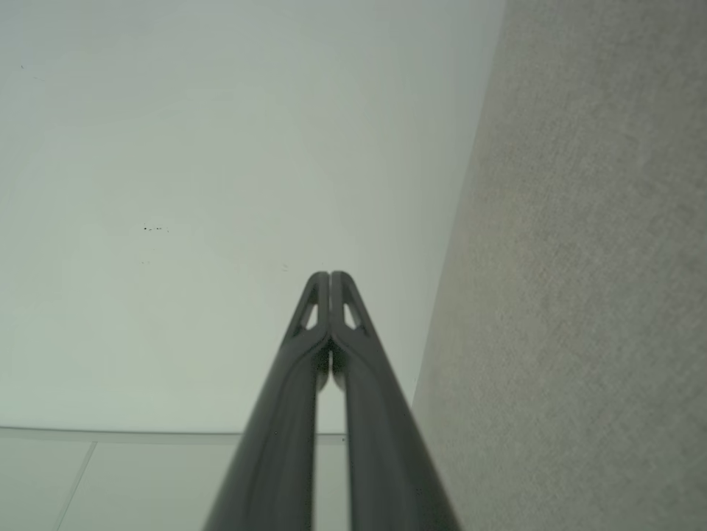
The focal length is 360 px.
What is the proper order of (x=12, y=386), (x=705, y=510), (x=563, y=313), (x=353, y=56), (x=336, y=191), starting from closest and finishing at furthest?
(x=705, y=510) < (x=563, y=313) < (x=353, y=56) < (x=336, y=191) < (x=12, y=386)

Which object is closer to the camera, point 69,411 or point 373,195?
point 373,195

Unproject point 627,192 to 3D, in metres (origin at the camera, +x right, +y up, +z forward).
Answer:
(0.124, 0.033, 0.167)

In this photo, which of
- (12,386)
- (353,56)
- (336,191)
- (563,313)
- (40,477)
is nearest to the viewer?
(563,313)

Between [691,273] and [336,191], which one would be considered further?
[336,191]

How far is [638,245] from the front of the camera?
16.2 centimetres

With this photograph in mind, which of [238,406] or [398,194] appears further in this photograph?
[238,406]

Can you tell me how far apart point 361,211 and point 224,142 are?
0.26 m

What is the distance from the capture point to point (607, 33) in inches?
7.00

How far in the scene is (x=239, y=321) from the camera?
0.80 m

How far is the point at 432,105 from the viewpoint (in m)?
0.55

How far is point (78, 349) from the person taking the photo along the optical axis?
0.82 metres

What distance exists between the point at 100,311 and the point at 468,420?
793 mm

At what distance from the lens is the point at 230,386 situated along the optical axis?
92.4 cm

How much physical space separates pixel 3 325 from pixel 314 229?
2.588ft

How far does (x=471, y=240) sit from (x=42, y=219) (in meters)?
0.75

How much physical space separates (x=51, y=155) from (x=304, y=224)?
44.4cm

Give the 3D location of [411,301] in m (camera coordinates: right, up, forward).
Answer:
(0.123, -0.075, 0.781)

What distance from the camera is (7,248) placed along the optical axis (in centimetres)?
64.8

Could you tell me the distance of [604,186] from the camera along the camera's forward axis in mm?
181

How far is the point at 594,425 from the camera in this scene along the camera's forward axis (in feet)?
0.61

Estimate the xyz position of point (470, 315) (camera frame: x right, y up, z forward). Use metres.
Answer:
(0.108, -0.046, 0.344)

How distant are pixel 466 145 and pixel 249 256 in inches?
17.24
